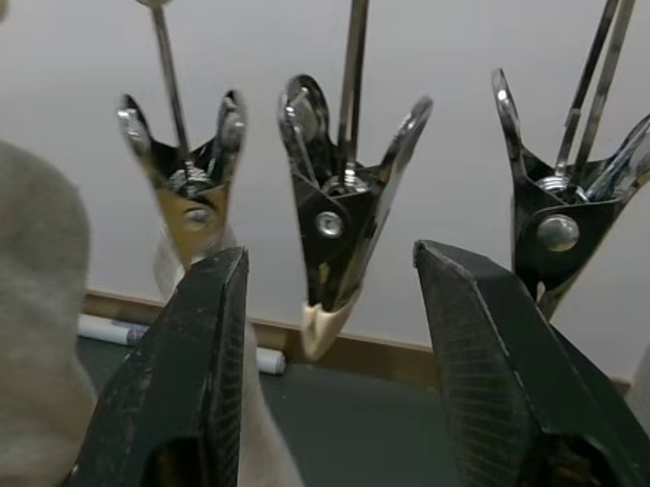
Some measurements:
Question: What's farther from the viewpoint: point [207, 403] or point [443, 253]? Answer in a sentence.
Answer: Of point [207, 403] and point [443, 253], the one with the larger depth is point [443, 253].

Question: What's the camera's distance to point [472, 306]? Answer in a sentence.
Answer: From the lens, point [472, 306] is about 0.083 meters away.

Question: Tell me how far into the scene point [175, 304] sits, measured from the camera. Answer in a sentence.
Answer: The image puts point [175, 304] at a depth of 0.079 meters.

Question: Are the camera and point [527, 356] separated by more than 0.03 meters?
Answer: yes

